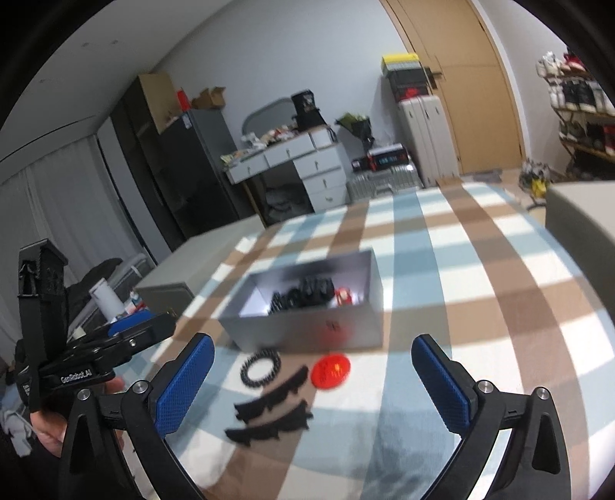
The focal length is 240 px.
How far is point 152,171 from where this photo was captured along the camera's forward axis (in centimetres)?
206.1

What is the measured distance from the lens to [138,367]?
0.678m

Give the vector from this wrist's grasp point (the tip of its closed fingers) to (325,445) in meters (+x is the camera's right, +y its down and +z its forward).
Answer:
(0.008, 0.112, 0.027)

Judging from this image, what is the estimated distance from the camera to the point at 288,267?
316mm

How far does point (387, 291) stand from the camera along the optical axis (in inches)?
11.63

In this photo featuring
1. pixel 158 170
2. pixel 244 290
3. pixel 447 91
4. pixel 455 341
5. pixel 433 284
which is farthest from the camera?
pixel 158 170

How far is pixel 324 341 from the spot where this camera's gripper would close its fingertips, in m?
0.117

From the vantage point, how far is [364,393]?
18.9 cm

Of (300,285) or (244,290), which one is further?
(244,290)

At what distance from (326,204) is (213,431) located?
1770 millimetres

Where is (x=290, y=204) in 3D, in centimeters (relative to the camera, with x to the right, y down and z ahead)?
(-20.9, -55.1, 205.2)

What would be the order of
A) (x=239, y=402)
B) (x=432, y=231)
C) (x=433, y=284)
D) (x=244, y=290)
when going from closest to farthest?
(x=239, y=402), (x=433, y=284), (x=244, y=290), (x=432, y=231)

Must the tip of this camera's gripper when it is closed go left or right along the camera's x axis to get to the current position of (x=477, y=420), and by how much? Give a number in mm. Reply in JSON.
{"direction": "right", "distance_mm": 47}

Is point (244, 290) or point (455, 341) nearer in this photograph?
point (455, 341)

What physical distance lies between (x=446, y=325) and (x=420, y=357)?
5.90 inches

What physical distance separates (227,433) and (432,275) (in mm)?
306

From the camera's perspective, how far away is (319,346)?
0.800ft

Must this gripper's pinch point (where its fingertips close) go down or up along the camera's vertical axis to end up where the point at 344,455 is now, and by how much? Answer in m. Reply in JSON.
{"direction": "down", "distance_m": 0.113}

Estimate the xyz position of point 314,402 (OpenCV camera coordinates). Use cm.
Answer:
(0.0, 12.9, 19.8)

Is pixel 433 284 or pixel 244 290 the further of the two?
pixel 244 290

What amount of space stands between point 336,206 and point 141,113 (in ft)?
7.815

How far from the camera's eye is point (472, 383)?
0.207ft

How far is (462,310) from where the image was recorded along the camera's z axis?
218 millimetres

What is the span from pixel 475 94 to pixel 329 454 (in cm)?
242.5

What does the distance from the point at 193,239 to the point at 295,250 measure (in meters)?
0.604

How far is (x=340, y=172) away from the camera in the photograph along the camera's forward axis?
1646 millimetres

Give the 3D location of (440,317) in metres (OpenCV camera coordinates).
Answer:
(0.136, 0.055, 0.225)
